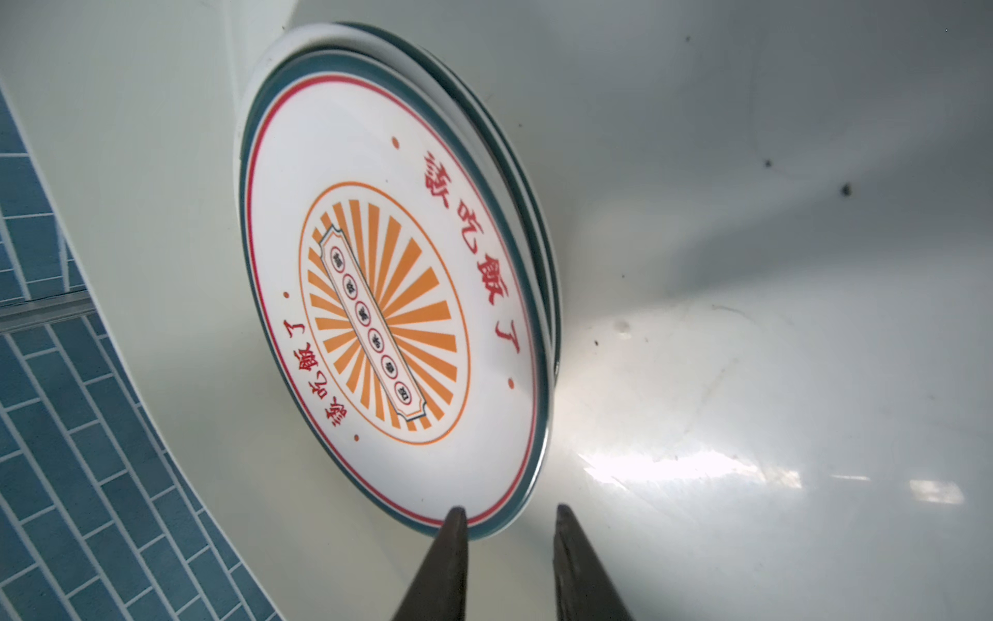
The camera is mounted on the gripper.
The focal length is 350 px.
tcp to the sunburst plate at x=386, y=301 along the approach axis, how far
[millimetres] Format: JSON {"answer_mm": 66}
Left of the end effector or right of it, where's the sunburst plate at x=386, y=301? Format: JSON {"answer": "left"}
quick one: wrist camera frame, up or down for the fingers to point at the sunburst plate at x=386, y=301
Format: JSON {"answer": "up"}
